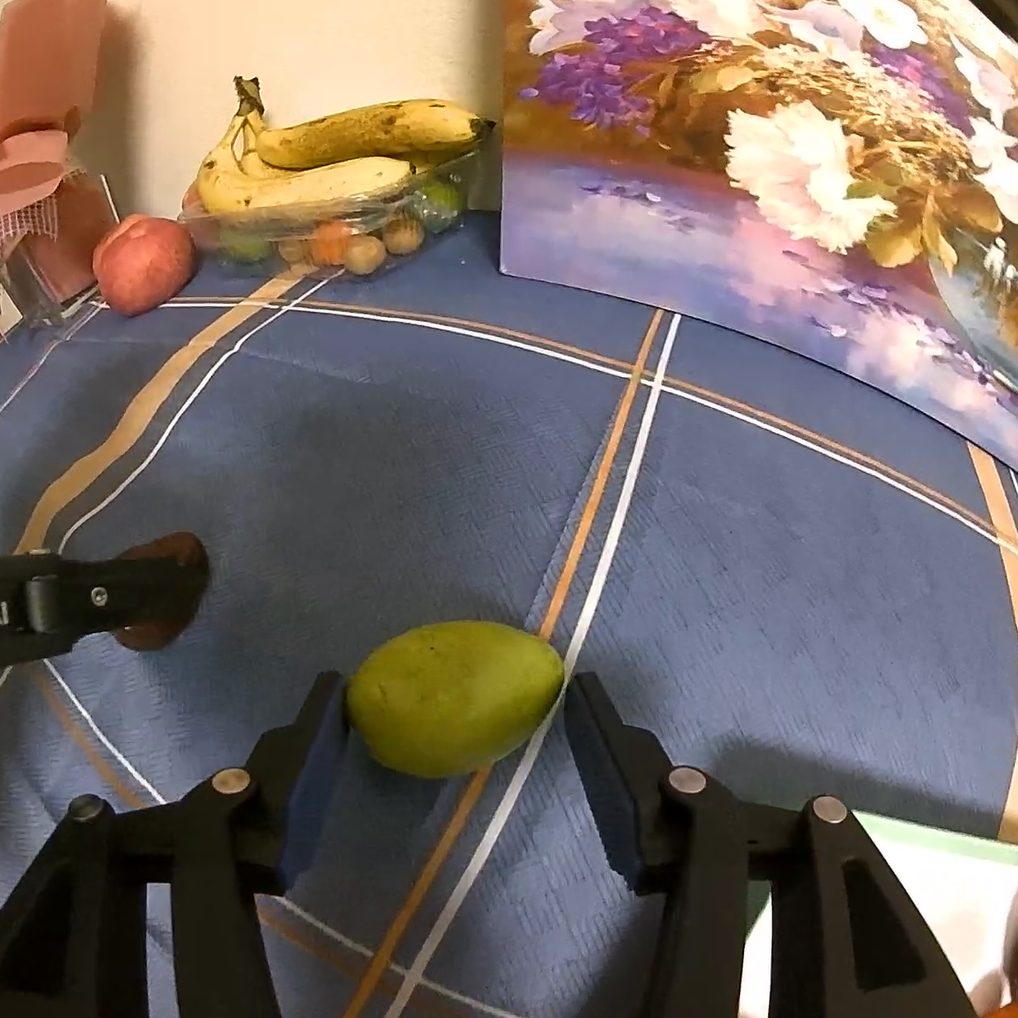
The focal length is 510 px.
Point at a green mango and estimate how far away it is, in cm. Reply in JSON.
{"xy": [444, 700], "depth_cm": 10.2}
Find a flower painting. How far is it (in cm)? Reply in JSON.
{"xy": [775, 211], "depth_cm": 15.8}
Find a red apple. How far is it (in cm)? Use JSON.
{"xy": [146, 256], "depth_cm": 25.6}
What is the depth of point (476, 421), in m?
0.18
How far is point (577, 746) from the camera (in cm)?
10.3
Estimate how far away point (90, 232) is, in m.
0.29
